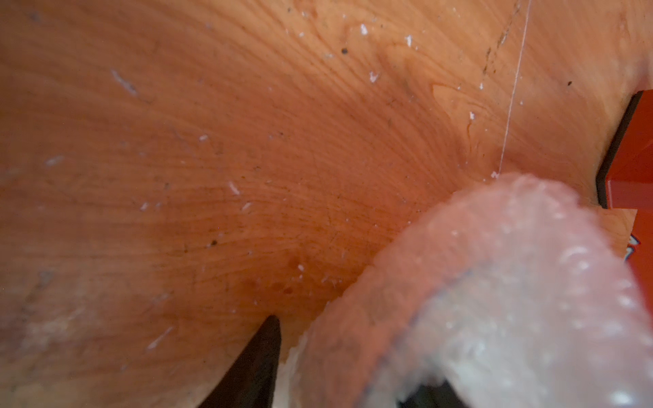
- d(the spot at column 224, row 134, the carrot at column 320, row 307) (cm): not in frame
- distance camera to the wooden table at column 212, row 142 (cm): 7.6
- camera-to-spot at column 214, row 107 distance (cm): 7.5
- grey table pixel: no grey table visible
